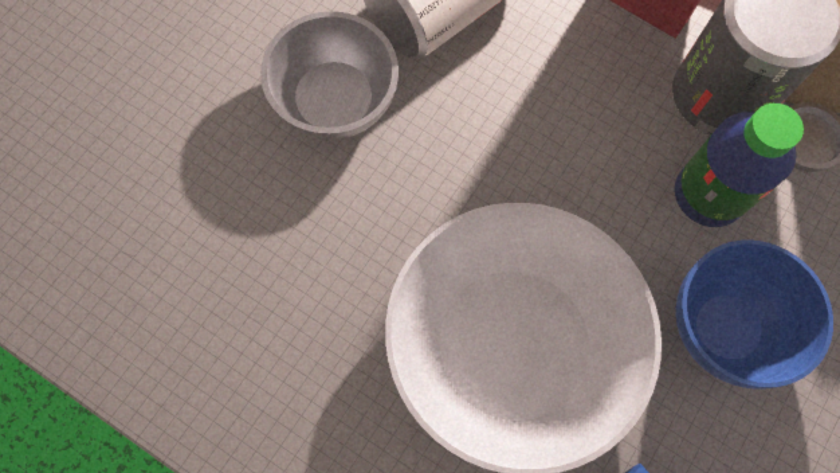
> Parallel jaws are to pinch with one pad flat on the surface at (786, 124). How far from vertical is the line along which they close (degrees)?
0 degrees
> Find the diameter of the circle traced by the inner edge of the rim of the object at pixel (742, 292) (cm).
8.9 cm
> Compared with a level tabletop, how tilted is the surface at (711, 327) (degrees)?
0 degrees
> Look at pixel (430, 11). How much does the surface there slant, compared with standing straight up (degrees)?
43 degrees
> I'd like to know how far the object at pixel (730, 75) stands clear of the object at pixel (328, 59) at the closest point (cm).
20.4 cm
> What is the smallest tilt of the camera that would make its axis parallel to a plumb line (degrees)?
18 degrees
